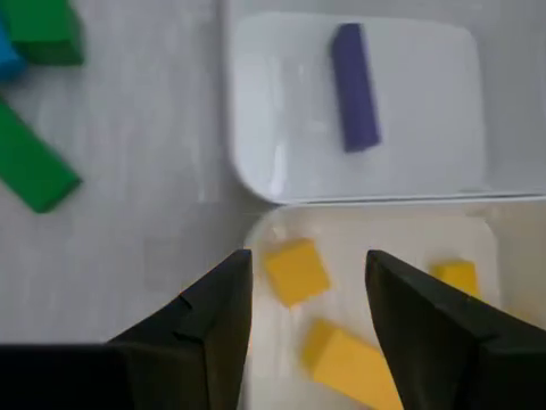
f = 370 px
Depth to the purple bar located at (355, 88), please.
approx. 23.4 centimetres

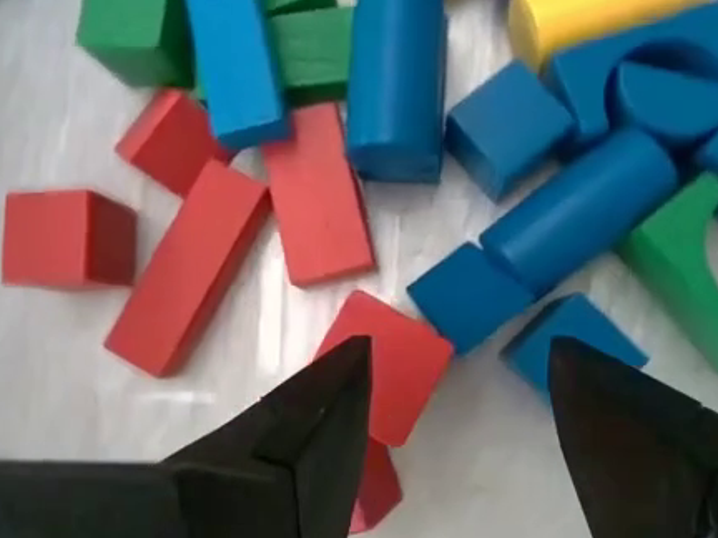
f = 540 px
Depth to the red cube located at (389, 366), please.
approx. 14.3 centimetres

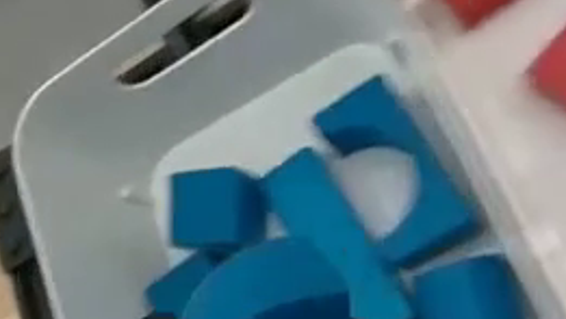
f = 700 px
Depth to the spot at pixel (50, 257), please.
approx. 23.3 centimetres

